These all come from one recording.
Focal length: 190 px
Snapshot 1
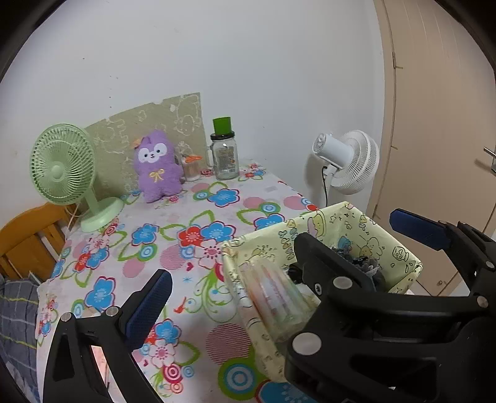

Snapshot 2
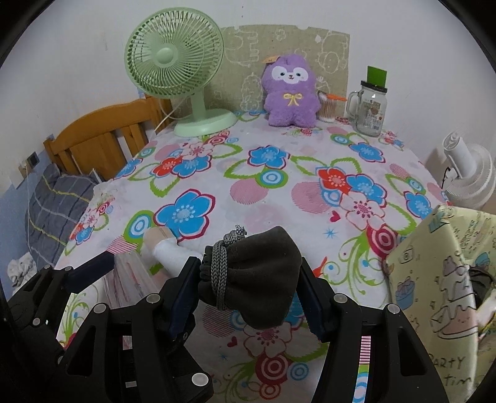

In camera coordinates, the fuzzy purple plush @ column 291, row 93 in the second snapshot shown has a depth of fifteen inches.
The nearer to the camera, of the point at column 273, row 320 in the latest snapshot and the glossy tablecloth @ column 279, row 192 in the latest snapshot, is the point at column 273, row 320 in the latest snapshot.
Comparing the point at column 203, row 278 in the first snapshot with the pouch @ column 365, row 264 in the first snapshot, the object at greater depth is the point at column 203, row 278 in the first snapshot.
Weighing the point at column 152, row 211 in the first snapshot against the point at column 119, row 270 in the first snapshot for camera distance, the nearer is the point at column 119, row 270 in the first snapshot.
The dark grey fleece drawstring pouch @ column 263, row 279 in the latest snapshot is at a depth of four inches.
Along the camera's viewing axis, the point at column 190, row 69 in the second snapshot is eleven inches out.
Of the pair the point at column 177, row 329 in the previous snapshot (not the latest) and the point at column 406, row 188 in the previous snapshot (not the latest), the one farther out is the point at column 406, row 188 in the previous snapshot (not the latest).
